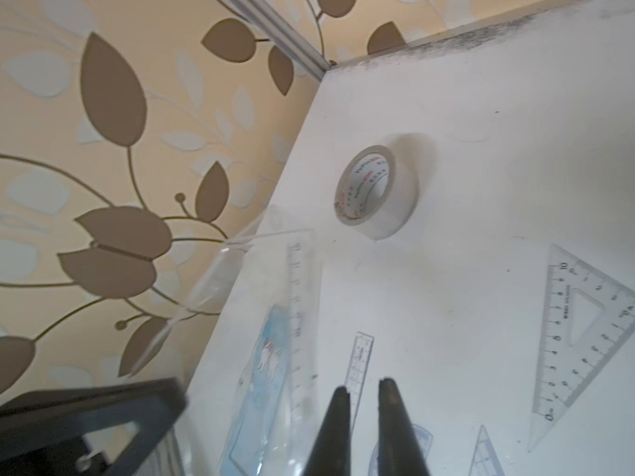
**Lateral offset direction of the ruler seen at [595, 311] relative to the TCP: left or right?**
right

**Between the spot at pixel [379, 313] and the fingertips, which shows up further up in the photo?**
the spot at pixel [379, 313]

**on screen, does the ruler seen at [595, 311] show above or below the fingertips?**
above

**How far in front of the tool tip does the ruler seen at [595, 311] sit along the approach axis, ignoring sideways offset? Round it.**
approximately 4 in

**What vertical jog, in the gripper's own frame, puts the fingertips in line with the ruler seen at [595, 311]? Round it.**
down: 2 in

